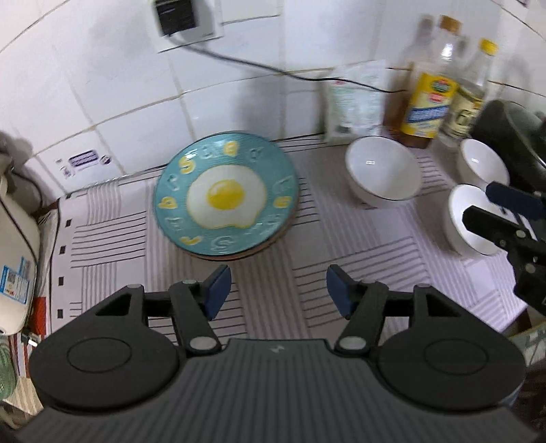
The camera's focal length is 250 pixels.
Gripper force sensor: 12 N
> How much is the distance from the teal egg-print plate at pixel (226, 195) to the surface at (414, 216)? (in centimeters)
Approximately 28.7 centimetres
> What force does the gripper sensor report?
12 N
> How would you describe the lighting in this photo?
Bright and fairly even
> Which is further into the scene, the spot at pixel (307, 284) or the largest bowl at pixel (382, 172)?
The largest bowl
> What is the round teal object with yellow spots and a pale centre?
It is a plate or shallow dish.
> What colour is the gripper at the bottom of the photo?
Black
